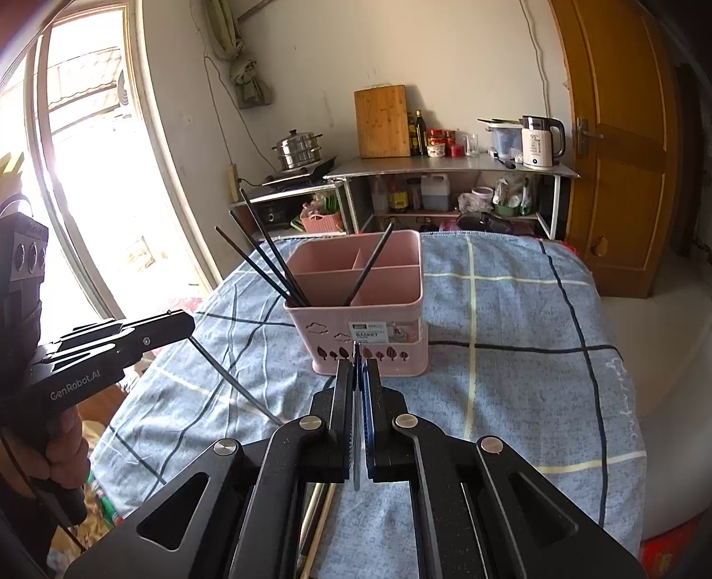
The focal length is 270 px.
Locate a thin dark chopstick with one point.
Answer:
(231, 379)

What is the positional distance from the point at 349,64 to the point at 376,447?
1.804m

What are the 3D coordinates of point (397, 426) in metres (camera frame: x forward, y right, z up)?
(0.076, 0.013, -0.039)

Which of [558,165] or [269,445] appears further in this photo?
[558,165]

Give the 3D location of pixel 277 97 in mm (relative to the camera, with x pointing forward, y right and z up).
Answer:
(1408, -511, 1338)

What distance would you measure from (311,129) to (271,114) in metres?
0.334

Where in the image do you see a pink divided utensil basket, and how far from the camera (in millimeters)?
[370,339], 292 millimeters

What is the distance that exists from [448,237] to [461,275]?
13.5 centimetres

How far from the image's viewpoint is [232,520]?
48mm

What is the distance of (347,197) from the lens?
1293 mm

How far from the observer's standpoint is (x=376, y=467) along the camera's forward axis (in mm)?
66

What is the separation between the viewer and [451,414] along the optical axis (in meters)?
0.256

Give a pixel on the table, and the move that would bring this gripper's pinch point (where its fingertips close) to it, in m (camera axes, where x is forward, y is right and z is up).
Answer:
[534, 356], offset (0.152, 0.222, -0.035)

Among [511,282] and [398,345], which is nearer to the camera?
[398,345]

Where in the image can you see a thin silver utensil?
(356,428)

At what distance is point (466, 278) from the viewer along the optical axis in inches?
17.17

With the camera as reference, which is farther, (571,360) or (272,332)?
(272,332)

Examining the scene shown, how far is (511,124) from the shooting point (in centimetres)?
93.2

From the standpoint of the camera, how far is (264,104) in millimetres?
1427

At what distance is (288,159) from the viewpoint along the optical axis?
4.452 ft

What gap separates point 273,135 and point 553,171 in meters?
1.699
